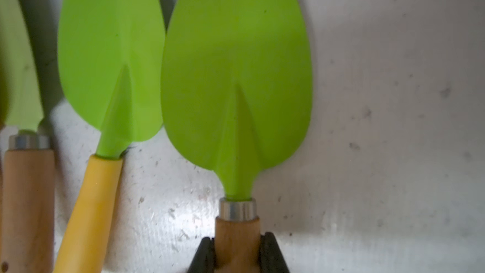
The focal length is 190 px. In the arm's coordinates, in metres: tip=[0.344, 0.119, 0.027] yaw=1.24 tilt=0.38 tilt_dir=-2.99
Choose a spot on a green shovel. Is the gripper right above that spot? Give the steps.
Green shovel: at (237, 79)
Going straight down, the gripper lands at: (234, 247)
Error right in the picture ~ 0.001 m
Error up in the picture ~ 0.078 m
Picture right, in the arm's axes = (cos(yaw), sin(yaw)) = (cos(1.24), sin(1.24)) = (0.325, 0.946)
Picture up, in the arm's axes = (-sin(yaw), cos(yaw)) = (-0.946, 0.325)
Move = error right * picture right + error up * picture up = 0.001 * (0.325, 0.946) + 0.078 * (-0.946, 0.325) = (-0.073, 0.026) m
Target = tip + move = (0.344, 0.119) + (-0.073, 0.026) = (0.271, 0.145) m
Length of the move = sqrt((-0.073)**2 + 0.026**2) = 0.077 m
Lined up (within 0.02 m)? 0.077 >= 0.02, so no
